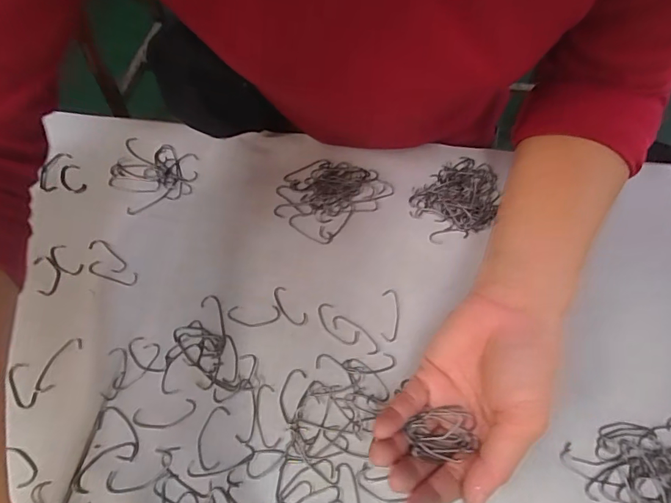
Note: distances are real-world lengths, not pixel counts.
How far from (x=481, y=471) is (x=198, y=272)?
238 mm

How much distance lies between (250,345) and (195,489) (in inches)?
3.72

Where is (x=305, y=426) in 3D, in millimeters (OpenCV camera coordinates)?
(-19, 113, 287)

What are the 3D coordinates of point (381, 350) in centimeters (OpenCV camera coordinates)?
(3.3, 7.0, 31.7)

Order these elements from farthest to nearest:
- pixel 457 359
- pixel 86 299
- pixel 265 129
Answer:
pixel 265 129 → pixel 86 299 → pixel 457 359

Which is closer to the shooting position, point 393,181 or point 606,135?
point 606,135

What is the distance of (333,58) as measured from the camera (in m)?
0.248

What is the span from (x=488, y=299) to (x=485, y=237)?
12.9 centimetres

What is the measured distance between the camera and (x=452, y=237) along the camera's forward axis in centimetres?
37.2

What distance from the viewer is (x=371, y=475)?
271 millimetres

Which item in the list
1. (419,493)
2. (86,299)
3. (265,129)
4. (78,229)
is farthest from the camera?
(265,129)

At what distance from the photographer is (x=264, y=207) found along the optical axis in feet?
1.266

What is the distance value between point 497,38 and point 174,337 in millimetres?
274

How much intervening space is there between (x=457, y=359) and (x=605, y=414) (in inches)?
4.82

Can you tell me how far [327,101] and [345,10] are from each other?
0.079m

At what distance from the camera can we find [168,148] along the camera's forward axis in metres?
0.422

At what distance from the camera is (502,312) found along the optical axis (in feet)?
0.795

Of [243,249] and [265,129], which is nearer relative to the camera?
[243,249]

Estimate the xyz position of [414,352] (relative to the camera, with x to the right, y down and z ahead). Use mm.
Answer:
(56, 72, 315)

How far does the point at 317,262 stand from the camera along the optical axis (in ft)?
1.173

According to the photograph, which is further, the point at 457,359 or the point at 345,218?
the point at 345,218

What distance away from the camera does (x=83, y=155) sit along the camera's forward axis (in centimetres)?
41.3

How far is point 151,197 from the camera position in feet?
1.280
